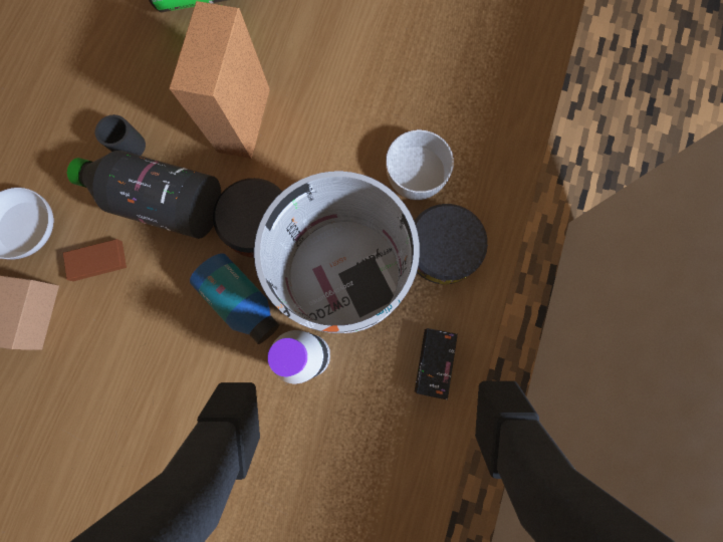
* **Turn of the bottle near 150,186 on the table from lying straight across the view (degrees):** 16
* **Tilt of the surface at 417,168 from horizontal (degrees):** 0
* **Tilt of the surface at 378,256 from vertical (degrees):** 90
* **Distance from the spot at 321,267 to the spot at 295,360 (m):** 0.162
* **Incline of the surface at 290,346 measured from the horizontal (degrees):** 0
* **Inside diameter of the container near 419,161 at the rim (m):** 0.071
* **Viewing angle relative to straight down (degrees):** 11
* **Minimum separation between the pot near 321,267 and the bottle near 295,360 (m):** 0.005
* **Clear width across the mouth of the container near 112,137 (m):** 0.032
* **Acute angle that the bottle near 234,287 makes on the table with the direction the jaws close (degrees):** 46
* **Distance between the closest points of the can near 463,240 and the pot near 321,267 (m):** 0.007
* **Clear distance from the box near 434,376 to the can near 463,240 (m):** 0.052
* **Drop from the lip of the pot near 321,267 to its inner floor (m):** 0.119
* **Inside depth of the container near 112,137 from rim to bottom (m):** 0.032
